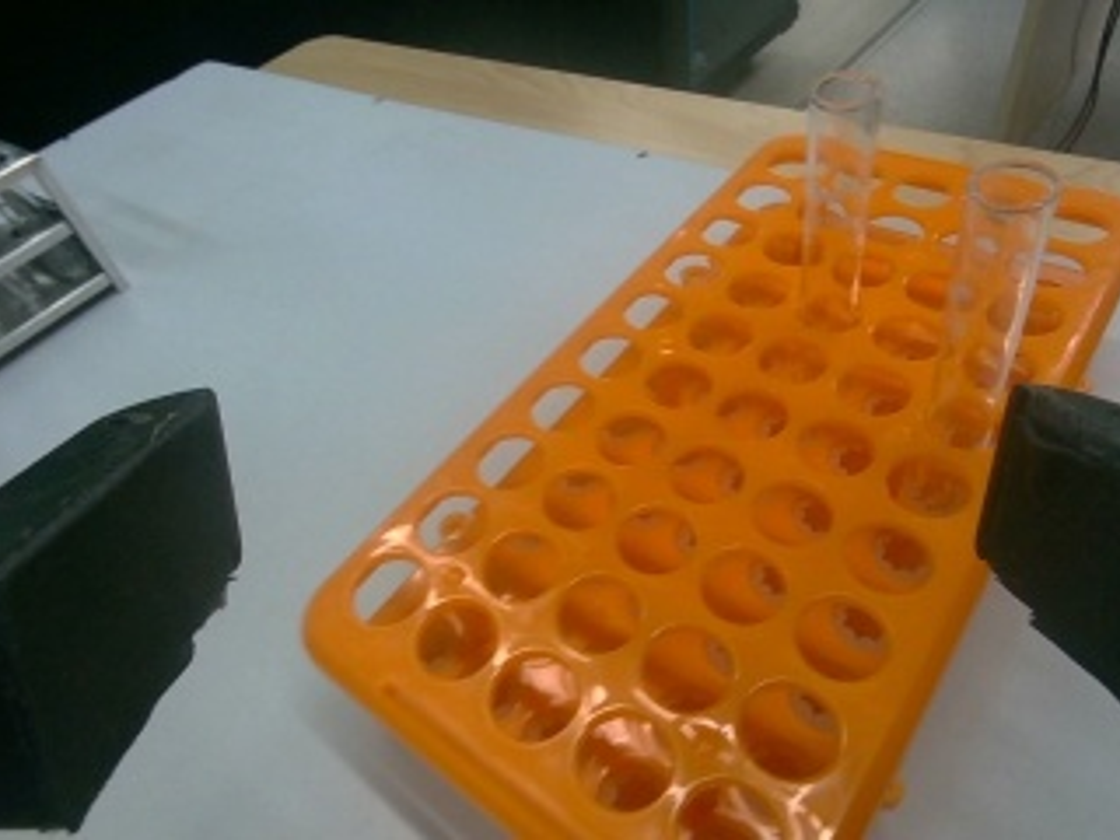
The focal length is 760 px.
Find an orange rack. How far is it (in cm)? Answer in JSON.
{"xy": [642, 617], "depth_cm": 16.4}
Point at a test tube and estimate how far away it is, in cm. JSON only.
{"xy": [1013, 183], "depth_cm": 13.7}
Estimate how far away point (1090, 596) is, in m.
0.073
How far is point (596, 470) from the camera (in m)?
0.192
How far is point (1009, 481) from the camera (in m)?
0.079
